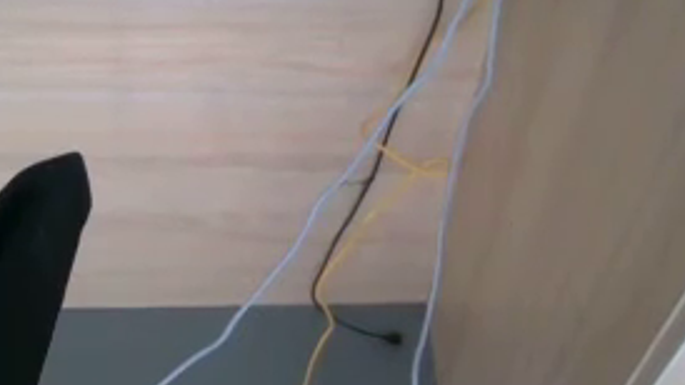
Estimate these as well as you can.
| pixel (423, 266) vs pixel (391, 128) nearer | pixel (391, 128) |
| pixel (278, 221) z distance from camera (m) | 1.101 |
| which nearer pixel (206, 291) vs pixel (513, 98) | pixel (513, 98) |
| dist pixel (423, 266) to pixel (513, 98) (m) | 0.409 |
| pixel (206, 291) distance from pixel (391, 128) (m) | 0.400 |
